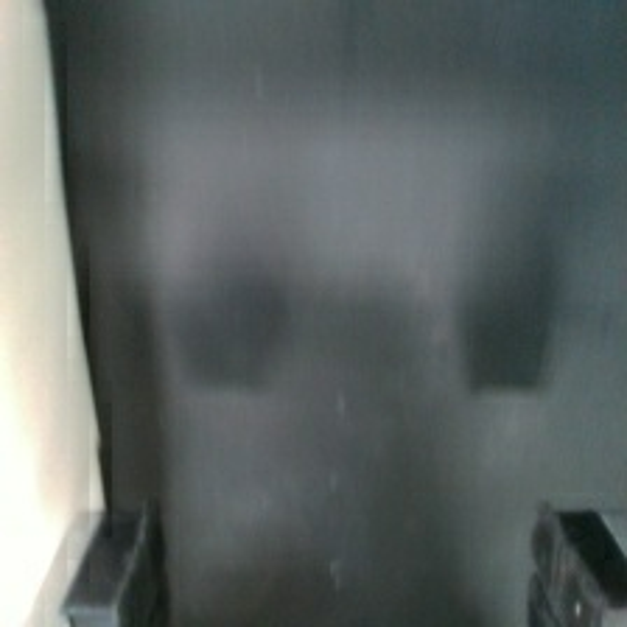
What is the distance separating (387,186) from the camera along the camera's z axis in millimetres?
82

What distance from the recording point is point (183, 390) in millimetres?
96

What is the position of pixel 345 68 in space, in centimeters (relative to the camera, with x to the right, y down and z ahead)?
(0.5, -2.3, 7.6)

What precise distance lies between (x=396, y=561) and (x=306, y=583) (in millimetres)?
23

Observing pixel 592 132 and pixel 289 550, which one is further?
pixel 289 550

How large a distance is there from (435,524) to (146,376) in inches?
2.71

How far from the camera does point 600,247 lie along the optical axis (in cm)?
8.5

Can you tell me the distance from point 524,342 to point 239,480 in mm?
65

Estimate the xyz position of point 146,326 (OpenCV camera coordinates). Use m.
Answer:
(-0.035, 0.002, 0.091)

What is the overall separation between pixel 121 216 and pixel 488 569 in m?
0.095

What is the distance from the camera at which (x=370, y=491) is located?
0.103 m

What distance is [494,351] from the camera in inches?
3.61

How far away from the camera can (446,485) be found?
0.102m

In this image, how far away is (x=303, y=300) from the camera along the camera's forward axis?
8.9 cm

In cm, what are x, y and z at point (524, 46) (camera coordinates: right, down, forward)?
(3.5, -2.5, 7.4)

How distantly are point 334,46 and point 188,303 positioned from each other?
4.1 cm

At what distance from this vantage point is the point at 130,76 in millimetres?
77

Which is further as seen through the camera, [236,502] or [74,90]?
[236,502]

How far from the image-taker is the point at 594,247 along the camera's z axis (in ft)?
0.278

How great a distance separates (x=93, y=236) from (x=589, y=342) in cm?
10.0

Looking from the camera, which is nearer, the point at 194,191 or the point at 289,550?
the point at 194,191
